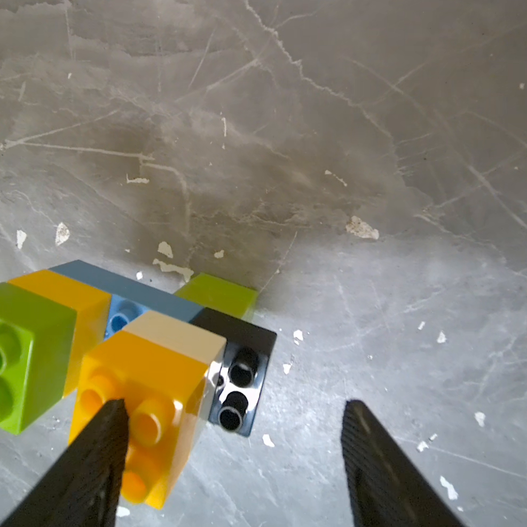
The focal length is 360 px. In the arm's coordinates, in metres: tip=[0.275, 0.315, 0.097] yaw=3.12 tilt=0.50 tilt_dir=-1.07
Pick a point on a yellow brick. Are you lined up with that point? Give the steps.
Yellow brick: pixel (149, 380)
Going straight down, the gripper lands at: (256, 365)
Offset right in the picture ≈ -0.020 m
Offset up in the picture ≈ 0.010 m (measured in the arm's xy plane; from this camera angle, the point appears below the landing spot)
Picture right, in the arm's axes = (cos(yaw), sin(yaw)) = (cos(3.12), sin(3.12)) = (-1.000, 0.022)
Picture up, in the arm's axes = (-sin(yaw), cos(yaw)) = (-0.022, -1.000)
Move = offset right · picture right + offset up · picture up = -0.020 · (-1.000, 0.022) + 0.010 · (-0.022, -1.000) = (0.020, -0.010) m
Target = tip + move = (0.275, 0.315) + (0.020, -0.010) = (0.295, 0.305) m
Length of the move = √(0.020² + (-0.010)²) = 0.022 m
Lined up (within 0.02 m)? 0.022 ≥ 0.02, so no
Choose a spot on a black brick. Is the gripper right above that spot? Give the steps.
Black brick: pixel (239, 353)
Going straight down, the gripper lands at: (256, 365)
Offset right in the picture ≈ -0.006 m
Offset up in the picture ≈ 0.003 m
Picture right, in the arm's axes = (cos(yaw), sin(yaw)) = (cos(3.12), sin(3.12)) = (-1.000, 0.022)
Picture up, in the arm's axes = (-sin(yaw), cos(yaw)) = (-0.022, -1.000)
Move = offset right · picture right + offset up · picture up = -0.006 · (-1.000, 0.022) + 0.003 · (-0.022, -1.000) = (0.006, -0.003) m
Target = tip + move = (0.275, 0.315) + (0.006, -0.003) = (0.281, 0.312) m
Length of the move = √(0.006² + (-0.003)²) = 0.007 m
Lined up (within 0.02 m)? 0.007 < 0.02, so yes
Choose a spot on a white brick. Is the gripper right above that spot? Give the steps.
White brick: pixel (177, 337)
Going straight down, the gripper lands at: (256, 365)
Offset right in the picture ≈ -0.022 m
Offset up in the picture ≈ 0.013 m
Picture right, in the arm's axes = (cos(yaw), sin(yaw)) = (cos(3.12), sin(3.12)) = (-1.000, 0.022)
Picture up, in the arm's axes = (-sin(yaw), cos(yaw)) = (-0.022, -1.000)
Move = offset right · picture right + offset up · picture up = -0.022 · (-1.000, 0.022) + 0.013 · (-0.022, -1.000) = (0.022, -0.013) m
Target = tip + move = (0.275, 0.315) + (0.022, -0.013) = (0.297, 0.302) m
Length of the move = √(0.022² + (-0.013)²) = 0.026 m
Lined up (within 0.02 m)? 0.026 ≥ 0.02, so no
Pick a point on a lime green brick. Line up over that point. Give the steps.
Lime green brick: pixel (5, 358)
Going straight down, the gripper lands at: (256, 365)
Offset right in the picture ≈ -0.066 m
Offset up in the picture ≈ 0.011 m
Picture right, in the arm's axes = (cos(yaw), sin(yaw)) = (cos(3.12), sin(3.12)) = (-1.000, 0.022)
Picture up, in the arm's axes = (-sin(yaw), cos(yaw)) = (-0.022, -1.000)
Move = offset right · picture right + offset up · picture up = -0.066 · (-1.000, 0.022) + 0.011 · (-0.022, -1.000) = (0.066, -0.012) m
Target = tip + move = (0.275, 0.315) + (0.066, -0.012) = (0.341, 0.303) m
Length of the move = √(0.066² + (-0.012)²) = 0.067 m
Lined up before moving (within 0.02 m)? 0.067 ≥ 0.02, so no
